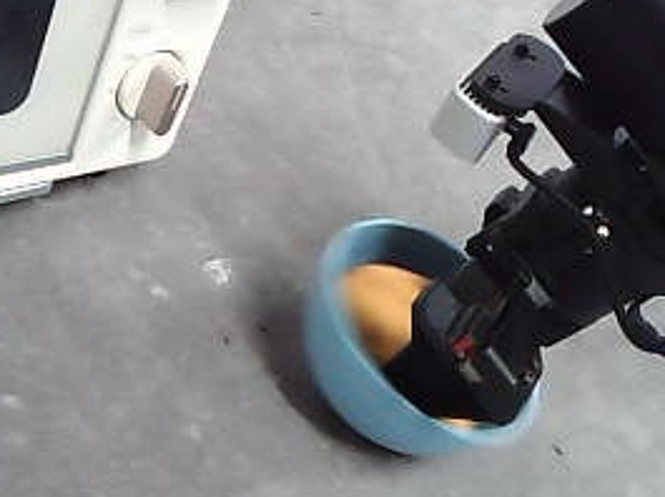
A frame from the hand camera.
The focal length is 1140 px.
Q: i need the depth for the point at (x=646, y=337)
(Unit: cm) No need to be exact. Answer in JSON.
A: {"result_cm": 53}
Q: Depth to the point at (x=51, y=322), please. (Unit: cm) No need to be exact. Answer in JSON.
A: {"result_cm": 52}
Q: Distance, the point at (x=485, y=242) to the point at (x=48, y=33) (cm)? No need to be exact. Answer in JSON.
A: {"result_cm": 21}
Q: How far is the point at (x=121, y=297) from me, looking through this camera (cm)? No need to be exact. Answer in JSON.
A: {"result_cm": 55}
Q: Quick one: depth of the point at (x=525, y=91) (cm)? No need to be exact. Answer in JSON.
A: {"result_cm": 45}
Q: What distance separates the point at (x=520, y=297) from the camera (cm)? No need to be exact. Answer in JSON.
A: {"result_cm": 50}
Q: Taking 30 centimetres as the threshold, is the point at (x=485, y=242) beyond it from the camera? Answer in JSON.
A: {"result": true}
